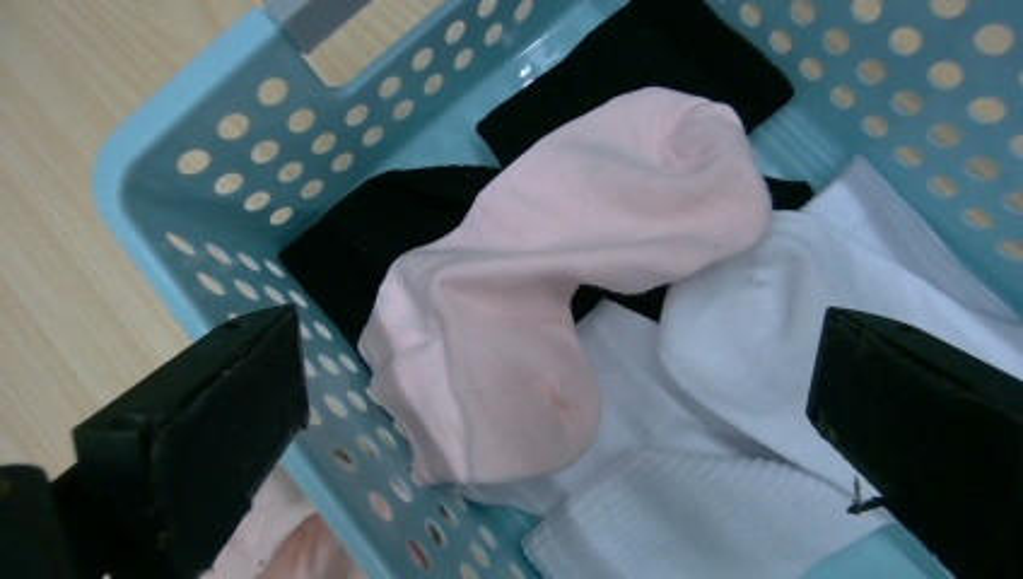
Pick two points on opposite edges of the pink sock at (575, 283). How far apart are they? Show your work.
Physical size ≈ 14.1 cm
Edges: (404, 428), (746, 140)
Size in pixels = √((746 − 404)² + (428 − 140)²) = 447 px
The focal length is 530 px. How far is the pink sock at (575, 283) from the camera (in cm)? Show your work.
Distance = focal length × physical size ÷ size in pixels = 530 × 14.1 ÷ 447 = 16.7 cm
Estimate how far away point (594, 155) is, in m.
0.179
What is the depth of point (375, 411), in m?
0.170
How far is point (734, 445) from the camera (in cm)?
17.8
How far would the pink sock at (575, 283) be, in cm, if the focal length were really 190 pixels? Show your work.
Distance = focal length × physical size ÷ size in pixels = 190 × 14.1 ÷ 447 = 6.0 cm
